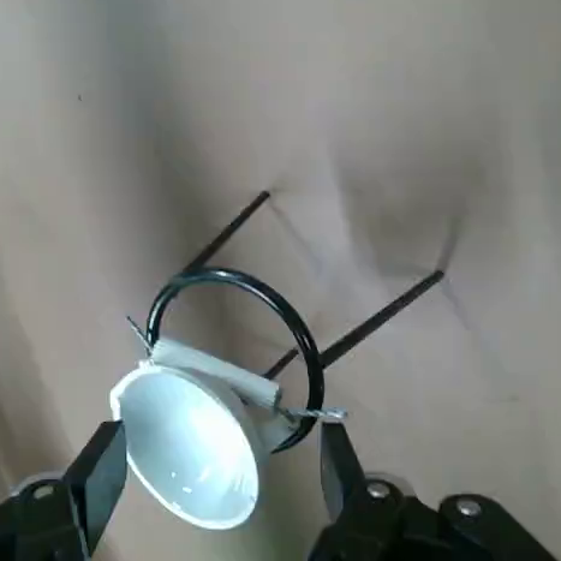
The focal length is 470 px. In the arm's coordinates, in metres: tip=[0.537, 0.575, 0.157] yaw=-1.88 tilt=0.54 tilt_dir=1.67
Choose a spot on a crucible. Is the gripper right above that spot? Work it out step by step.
Crucible: pixel (188, 451)
Spot straight below the gripper: (240, 422)
Offset right in the image ~ -0.024 m
Offset up in the image ~ -0.021 m
Image right, in the arm's axes = (cos(yaw), sin(yaw)) = (cos(-1.88), sin(-1.88)) = (-0.304, -0.953)
Image up, in the arm's axes = (-sin(yaw), cos(yaw)) = (0.953, -0.304)
Move = offset right * image right + offset up * image up = -0.024 * (-0.304, -0.953) + (-0.021) * (0.953, -0.304) = (-0.013, 0.029) m
New position = tip + move = (0.537, 0.575) + (-0.013, 0.029) = (0.524, 0.604) m
Length of the move = sqrt((-0.013)**2 + 0.029**2) = 0.032 m
Lined up (within 0.02 m)? 0.032 >= 0.02, so no
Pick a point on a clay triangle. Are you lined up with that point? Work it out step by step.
Clay triangle: pixel (215, 366)
Spot straight below the gripper: (240, 422)
Offset right in the image ~ -0.019 m
Offset up in the image ~ 0.010 m
Image right, in the arm's axes = (cos(yaw), sin(yaw)) = (cos(-1.88), sin(-1.88)) = (-0.304, -0.953)
Image up, in the arm's axes = (-sin(yaw), cos(yaw)) = (0.953, -0.304)
Move = offset right * image right + offset up * image up = -0.019 * (-0.304, -0.953) + 0.010 * (0.953, -0.304) = (0.015, 0.015) m
New position = tip + move = (0.537, 0.575) + (0.015, 0.015) = (0.552, 0.590) m
Length of the move = sqrt(0.015**2 + 0.015**2) = 0.021 m
Lined up (within 0.02 m)? 0.021 >= 0.02, so no
